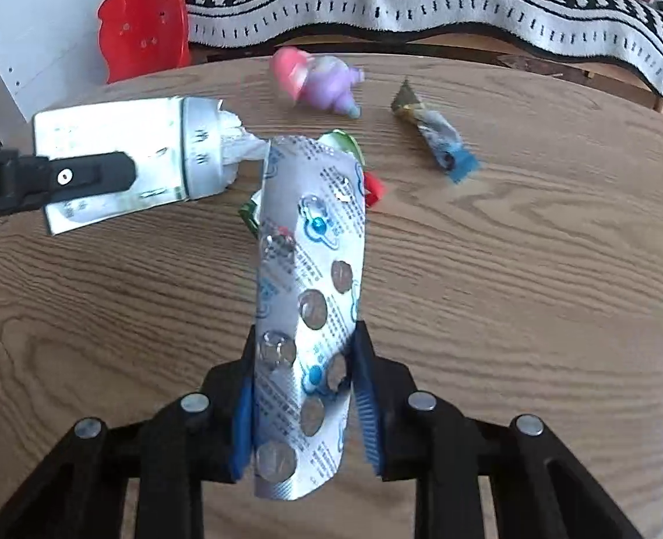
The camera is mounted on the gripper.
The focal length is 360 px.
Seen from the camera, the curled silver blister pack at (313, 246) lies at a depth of 10.7 cm.
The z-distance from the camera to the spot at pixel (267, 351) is 9.7 cm.
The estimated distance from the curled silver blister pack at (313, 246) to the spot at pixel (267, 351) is 3.4 cm.
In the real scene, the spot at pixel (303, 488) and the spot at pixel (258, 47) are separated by 99.0 cm, point to point.
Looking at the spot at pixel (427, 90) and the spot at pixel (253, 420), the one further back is the spot at pixel (427, 90).
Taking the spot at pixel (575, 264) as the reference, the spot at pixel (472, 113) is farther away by 8.3 cm.
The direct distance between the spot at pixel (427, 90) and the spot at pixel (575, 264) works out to 19.3 cm.
